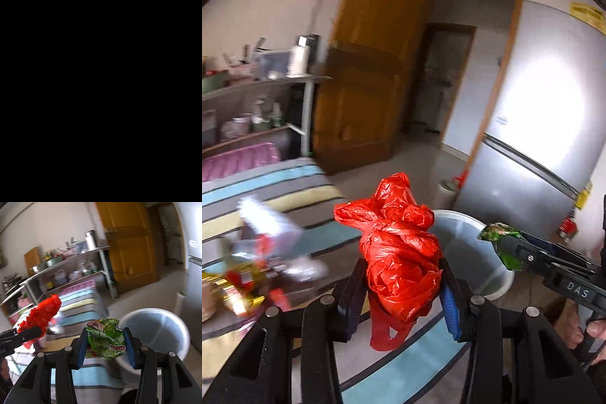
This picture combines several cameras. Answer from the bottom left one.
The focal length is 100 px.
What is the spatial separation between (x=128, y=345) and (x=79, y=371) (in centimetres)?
14.8

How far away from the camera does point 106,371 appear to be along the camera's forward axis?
0.17 metres

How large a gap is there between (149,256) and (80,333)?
147.8cm

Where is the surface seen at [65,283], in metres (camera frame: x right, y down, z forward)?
(-0.525, -0.299, 1.328)

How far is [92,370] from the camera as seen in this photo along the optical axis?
161 mm

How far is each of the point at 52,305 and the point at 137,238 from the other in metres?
1.40

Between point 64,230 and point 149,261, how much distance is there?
1.40 metres

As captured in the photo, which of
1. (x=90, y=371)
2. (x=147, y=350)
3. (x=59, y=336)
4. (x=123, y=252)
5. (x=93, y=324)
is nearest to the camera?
(x=147, y=350)

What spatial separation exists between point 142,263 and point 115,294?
0.65 meters

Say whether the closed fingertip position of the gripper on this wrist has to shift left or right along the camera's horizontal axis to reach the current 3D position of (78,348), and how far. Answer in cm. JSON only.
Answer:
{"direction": "left", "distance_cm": 2.7}

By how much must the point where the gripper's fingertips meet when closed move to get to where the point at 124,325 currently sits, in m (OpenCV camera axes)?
(0.075, 0.037, 0.192)

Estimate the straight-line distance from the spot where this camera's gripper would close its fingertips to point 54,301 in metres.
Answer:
0.12

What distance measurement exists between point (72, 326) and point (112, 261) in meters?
1.10

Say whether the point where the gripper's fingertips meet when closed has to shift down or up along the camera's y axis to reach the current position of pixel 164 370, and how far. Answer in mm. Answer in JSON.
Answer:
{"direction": "down", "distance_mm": 17}

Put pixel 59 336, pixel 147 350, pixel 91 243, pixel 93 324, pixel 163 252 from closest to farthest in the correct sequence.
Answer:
1. pixel 147 350
2. pixel 93 324
3. pixel 59 336
4. pixel 91 243
5. pixel 163 252

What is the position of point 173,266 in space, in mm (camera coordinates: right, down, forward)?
(2059, -1078, 2033)

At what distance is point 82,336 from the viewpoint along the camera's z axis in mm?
97

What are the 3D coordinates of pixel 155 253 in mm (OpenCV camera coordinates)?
(872, -817, 1218)

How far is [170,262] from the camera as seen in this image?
213.8 cm

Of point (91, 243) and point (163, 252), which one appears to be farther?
point (163, 252)

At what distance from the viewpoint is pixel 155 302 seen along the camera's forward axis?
1046 millimetres

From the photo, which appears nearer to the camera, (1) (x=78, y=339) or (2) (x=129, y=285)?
(1) (x=78, y=339)

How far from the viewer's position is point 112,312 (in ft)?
3.69

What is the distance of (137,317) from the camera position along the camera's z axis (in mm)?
333

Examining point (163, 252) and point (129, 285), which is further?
point (163, 252)

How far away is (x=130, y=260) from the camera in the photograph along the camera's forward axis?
3.948 ft

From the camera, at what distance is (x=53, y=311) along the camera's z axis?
17.1 centimetres
